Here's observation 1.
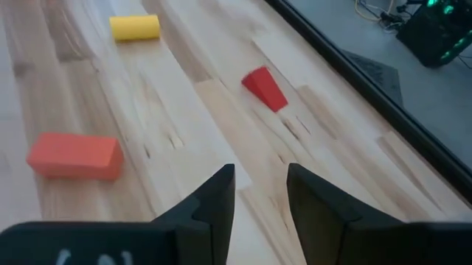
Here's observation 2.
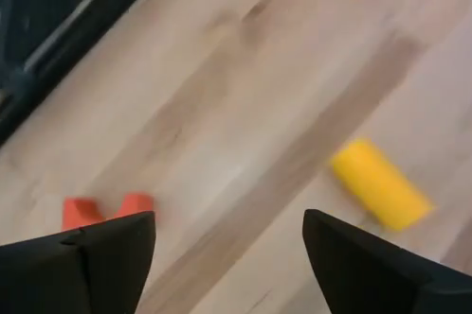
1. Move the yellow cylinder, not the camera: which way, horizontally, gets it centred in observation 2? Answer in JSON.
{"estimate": "left"}
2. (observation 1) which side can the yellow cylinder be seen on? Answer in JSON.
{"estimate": "left"}
